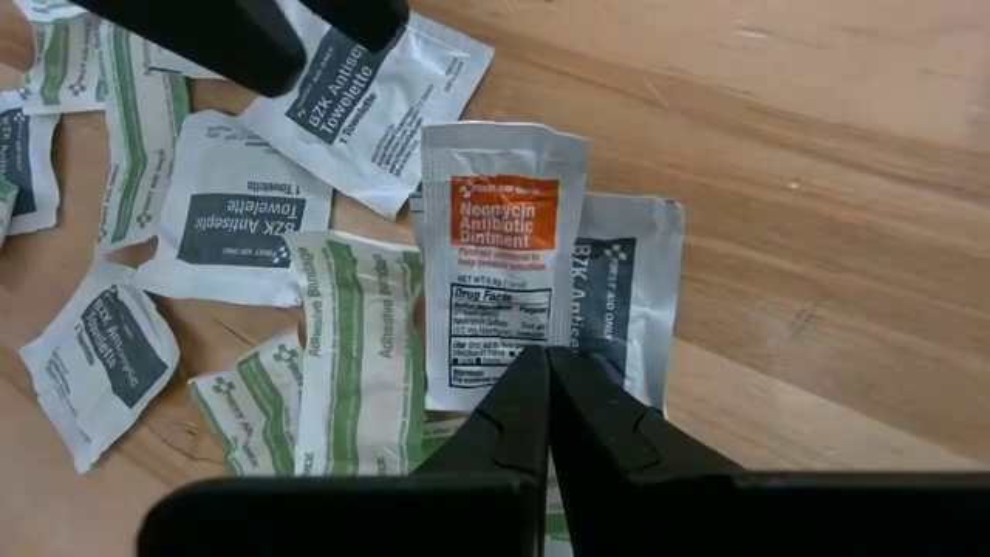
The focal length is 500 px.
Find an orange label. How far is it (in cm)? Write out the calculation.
Pixel: (505, 212)
Edges: (452, 212), (556, 212)
Span in the image = 556 - 452 = 104 px
Real span: about 2.1 cm
Distance = focal length * real span / span in the image = 500 * 2.1 / 104 = 10.1 cm
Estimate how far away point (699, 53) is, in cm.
10.6
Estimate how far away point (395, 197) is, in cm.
12.3
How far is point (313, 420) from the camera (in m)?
0.124
